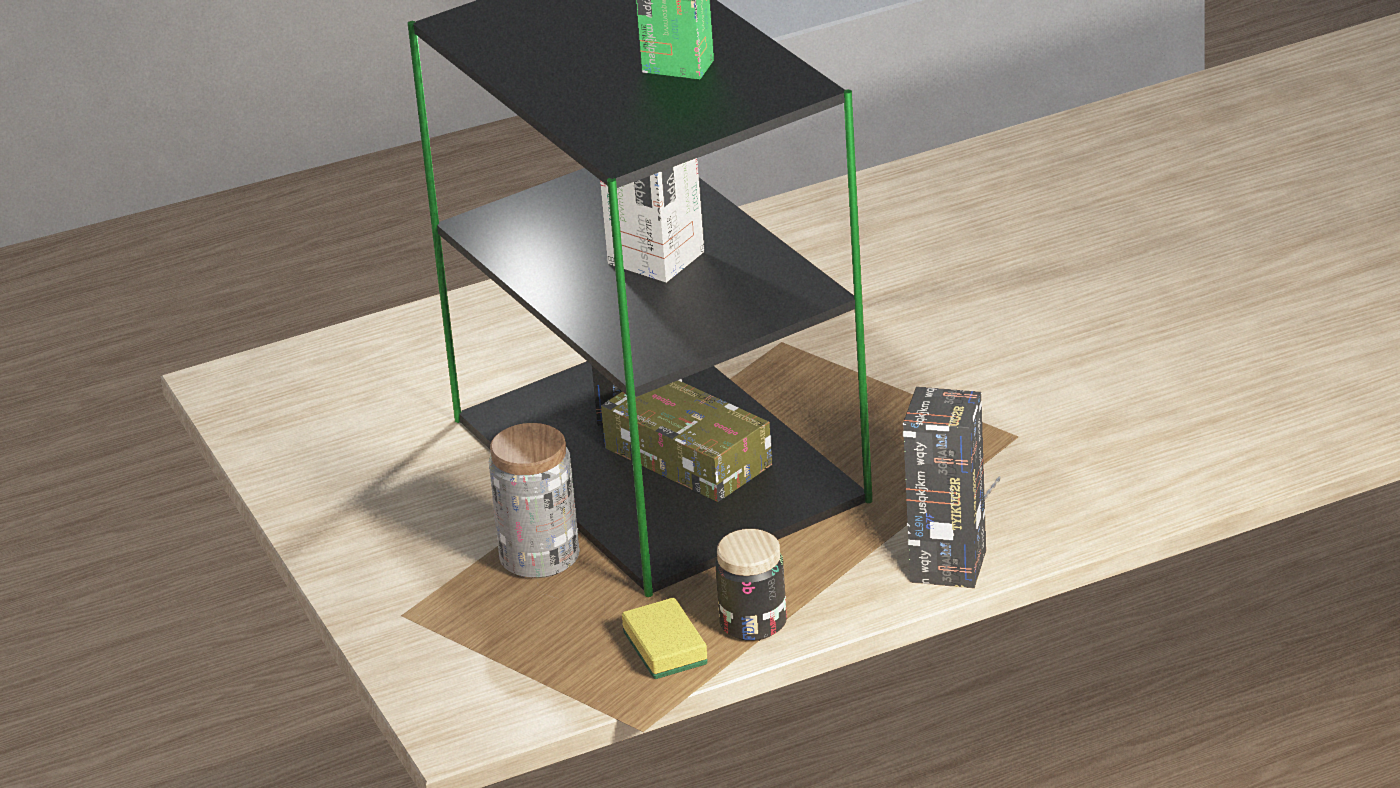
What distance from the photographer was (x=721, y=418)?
4.374 meters

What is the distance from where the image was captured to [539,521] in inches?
166.33

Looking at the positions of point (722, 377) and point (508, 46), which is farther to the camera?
point (722, 377)

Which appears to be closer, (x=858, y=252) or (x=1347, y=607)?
(x=858, y=252)

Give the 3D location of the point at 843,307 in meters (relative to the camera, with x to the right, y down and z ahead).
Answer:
(0.147, -0.089, 4.201)

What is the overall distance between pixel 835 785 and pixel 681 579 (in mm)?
1111

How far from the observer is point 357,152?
6.719m

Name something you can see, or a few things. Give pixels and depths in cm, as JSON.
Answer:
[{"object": "jar", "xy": [533, 500], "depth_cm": 420.9}]

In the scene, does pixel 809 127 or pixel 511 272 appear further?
pixel 809 127

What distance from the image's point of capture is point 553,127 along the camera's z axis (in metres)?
4.050

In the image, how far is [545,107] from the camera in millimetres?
4084

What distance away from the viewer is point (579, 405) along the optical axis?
14.814ft

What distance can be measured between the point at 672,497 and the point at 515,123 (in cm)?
250.0

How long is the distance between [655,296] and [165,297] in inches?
90.64

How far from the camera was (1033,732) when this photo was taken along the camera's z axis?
5.363 meters

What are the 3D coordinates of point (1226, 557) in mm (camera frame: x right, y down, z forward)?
(726, 225, 5654)

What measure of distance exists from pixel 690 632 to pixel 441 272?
1.761 ft

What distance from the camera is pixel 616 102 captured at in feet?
13.396
